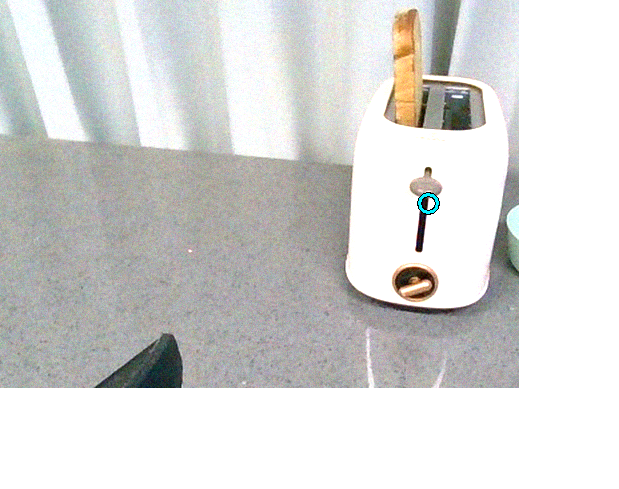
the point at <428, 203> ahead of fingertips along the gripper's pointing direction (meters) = 0.296
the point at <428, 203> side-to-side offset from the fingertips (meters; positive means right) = +0.060
